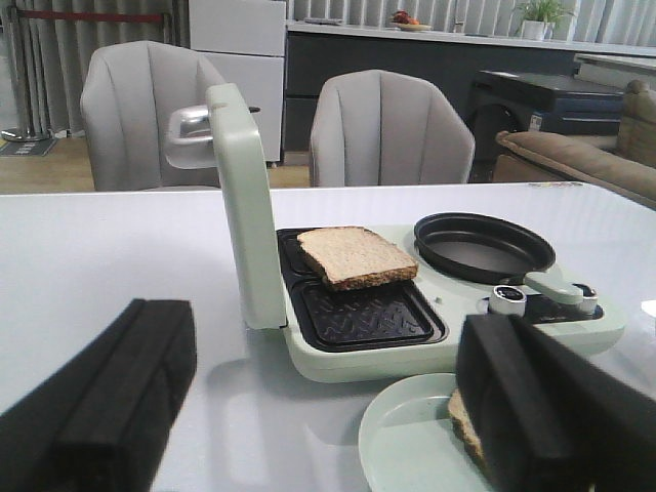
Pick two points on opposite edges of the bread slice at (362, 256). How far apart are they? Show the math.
Physical size ~ 11.0 cm
Edge pixels: (306, 261), (404, 253)
Size in the image = sqrt((404 - 306)**2 + (261 - 253)**2) = 98 px
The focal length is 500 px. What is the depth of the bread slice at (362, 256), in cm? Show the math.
Depth = focal length * physical size / size in the image = 500 * 11.0 / 98 = 56.1 cm
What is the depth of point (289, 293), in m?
0.496
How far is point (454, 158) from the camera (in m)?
1.418
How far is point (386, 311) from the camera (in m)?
0.491
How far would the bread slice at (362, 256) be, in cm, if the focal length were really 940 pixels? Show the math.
Depth = focal length * physical size / size in the image = 940 * 11.0 / 98 = 105.5 cm
